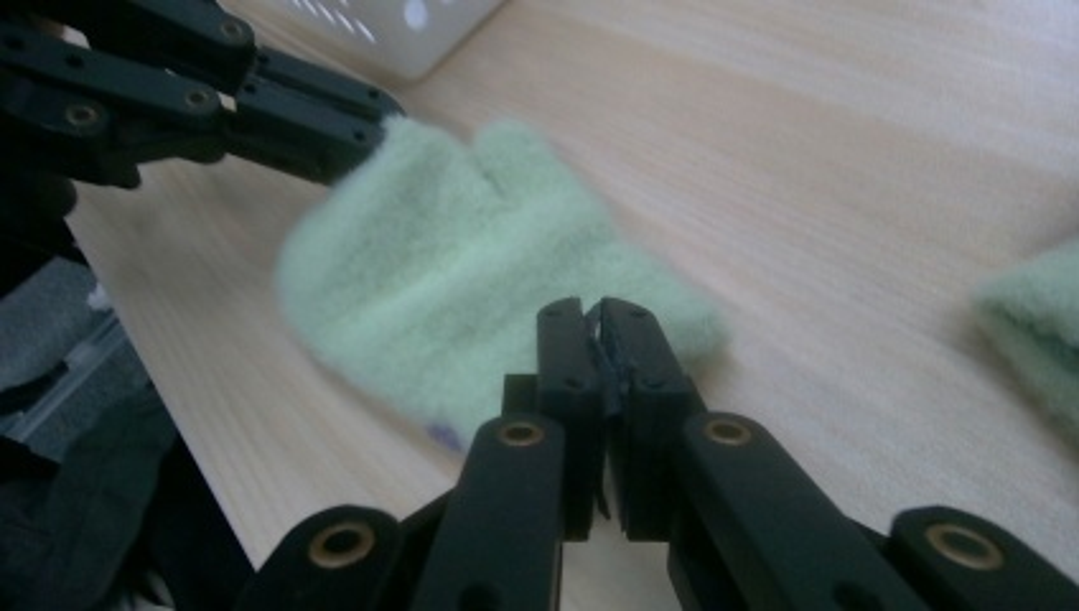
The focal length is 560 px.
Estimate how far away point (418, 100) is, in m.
0.20
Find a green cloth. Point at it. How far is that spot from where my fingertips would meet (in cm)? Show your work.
Where the fingertips would meet: pixel (582, 337), depth ≈ 11.2 cm
Green cloth: pixel (461, 235), depth ≈ 14.0 cm
Ahead = object depth - fingertip depth = 14.0 - 11.2 = 2.8 cm
Right of the fingertips ≈ -2.8 cm
Down from the fingertips ≈ -2.4 cm
Straight-line distance = sqrt(ahead^2 + right^2 + down^2) = sqrt(2.8^2 + (-2.8)^2 + (-2.4)^2) = 4.6 cm
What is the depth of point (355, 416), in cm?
15.1
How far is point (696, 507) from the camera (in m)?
0.06
